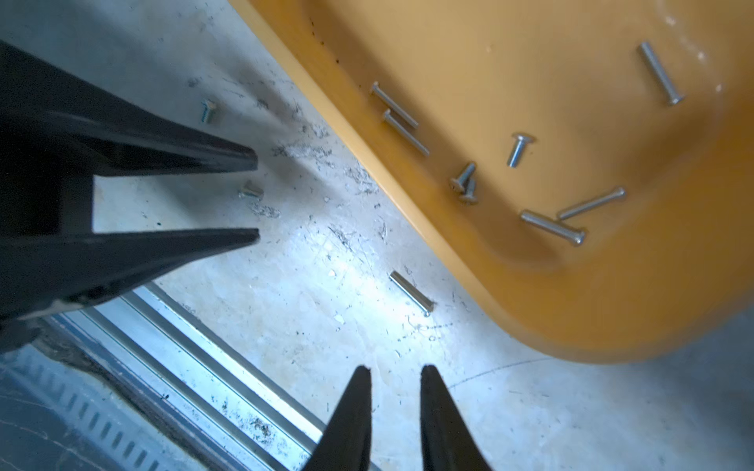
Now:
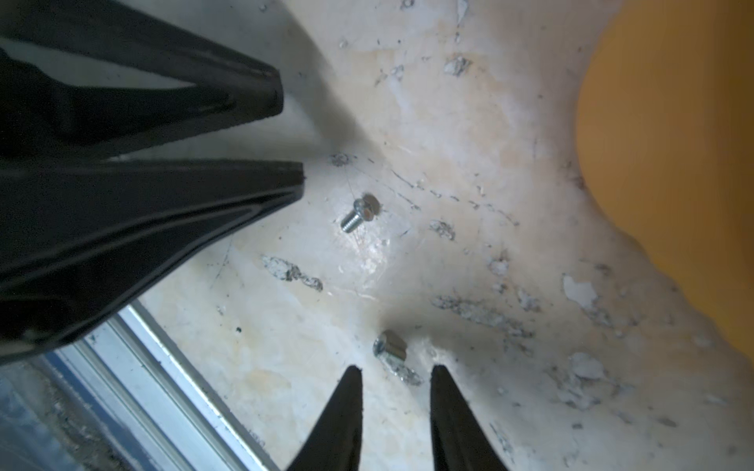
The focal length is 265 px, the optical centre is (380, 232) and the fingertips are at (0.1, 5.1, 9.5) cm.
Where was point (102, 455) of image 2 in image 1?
[76, 356]
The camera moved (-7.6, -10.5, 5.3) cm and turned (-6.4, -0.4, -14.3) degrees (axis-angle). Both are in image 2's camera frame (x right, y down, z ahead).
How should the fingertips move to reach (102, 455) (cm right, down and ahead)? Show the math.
Match in image 1: (76, 356)
Lens distortion: small
Without the rotation = (76, 356) rotated by (6.4, 0.4, 14.3) degrees = (72, 247)
Disparity in y = 247 - 455 = -208 px
Pixels from centre = 247 - 232 = 15 px
Depth = (focal length × move down - pixels from centre × move ahead) / disparity = (265 × (-10.5) - 15 × 5.3) / (-208) = (-2782.5 - 79.5) / (-208) = -2862 / (-208) = 13.8 cm
Right of the camera ≈ -14.6 cm
Down from the camera ≈ 10.8 cm
From the fingertips = (right, down, depth) - fingertips = (-14.6, 10.8, 13.8) - (0.1, 5.1, 9.5) = (-14.7, 5.7, 4.3) cm
Between the fingers? no
